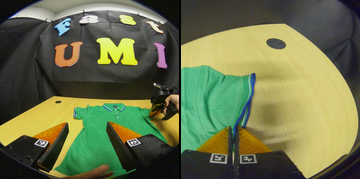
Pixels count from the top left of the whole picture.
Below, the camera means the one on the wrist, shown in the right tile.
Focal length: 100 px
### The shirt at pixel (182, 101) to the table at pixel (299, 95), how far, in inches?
9.0in.

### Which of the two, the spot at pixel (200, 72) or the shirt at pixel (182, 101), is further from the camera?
The spot at pixel (200, 72).

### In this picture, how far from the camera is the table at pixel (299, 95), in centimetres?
18.9cm.

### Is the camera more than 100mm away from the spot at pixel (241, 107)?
Yes.

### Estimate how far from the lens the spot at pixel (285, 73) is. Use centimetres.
20.6cm.

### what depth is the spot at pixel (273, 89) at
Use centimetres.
18.4cm.

